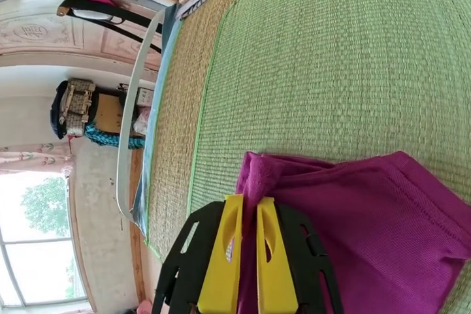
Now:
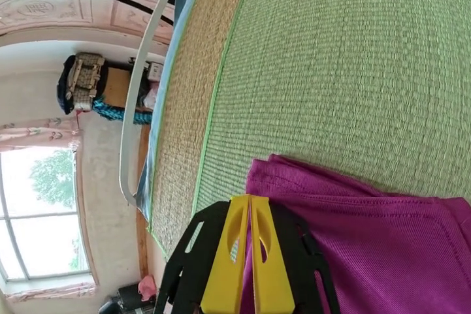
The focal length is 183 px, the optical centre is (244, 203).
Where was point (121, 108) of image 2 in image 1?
[112, 133]
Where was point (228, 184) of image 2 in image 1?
[216, 184]
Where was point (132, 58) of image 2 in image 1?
[121, 84]
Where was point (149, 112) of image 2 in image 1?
[138, 136]
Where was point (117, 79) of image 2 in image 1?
[108, 105]
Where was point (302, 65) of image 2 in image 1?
[267, 81]
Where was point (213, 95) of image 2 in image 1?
[200, 113]
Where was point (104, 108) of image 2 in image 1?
[95, 133]
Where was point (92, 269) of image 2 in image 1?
[89, 296]
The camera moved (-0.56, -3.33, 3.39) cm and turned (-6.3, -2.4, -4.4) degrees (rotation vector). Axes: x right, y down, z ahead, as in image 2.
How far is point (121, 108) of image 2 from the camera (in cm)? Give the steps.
Match in image 1: (112, 133)
Lens distortion: too large to triangulate
Depth by eye ≈ 115.3 cm
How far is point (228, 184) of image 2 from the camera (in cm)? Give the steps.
Match in image 1: (216, 184)
Lens distortion: small
With the camera's turn undone = (216, 184) rotated by (6.3, 2.4, 4.4) degrees = (226, 162)
Disparity in y = 162 − 184 = -22 px
Pixels from centre = 162 − 203 = -41 px
Depth = (focal length × move down − pixels from centre × move ahead) ÷ disparity = (183 × (-3.33) − (-41) × 3.39) ÷ (-22) = (-609.39 − (-138.99)) ÷ (-22) = -470.4 ÷ (-22) = 21.4 cm
